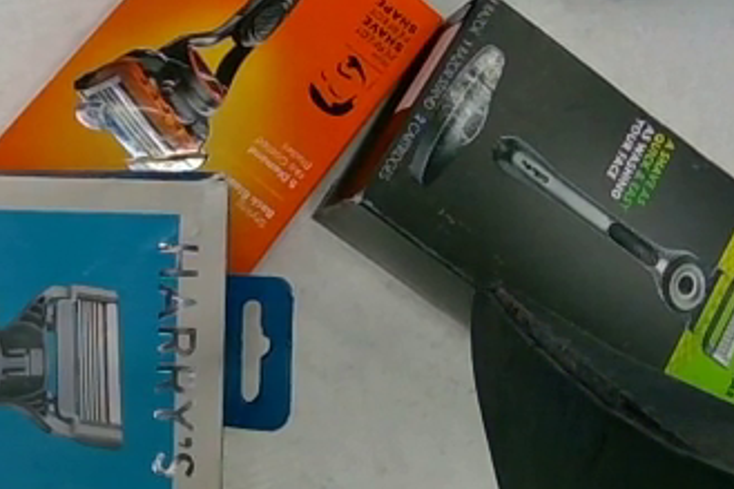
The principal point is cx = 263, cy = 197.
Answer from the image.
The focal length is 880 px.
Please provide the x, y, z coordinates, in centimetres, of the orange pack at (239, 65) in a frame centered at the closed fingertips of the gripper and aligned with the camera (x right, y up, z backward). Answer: (-0.4, 6.6, -17.9)
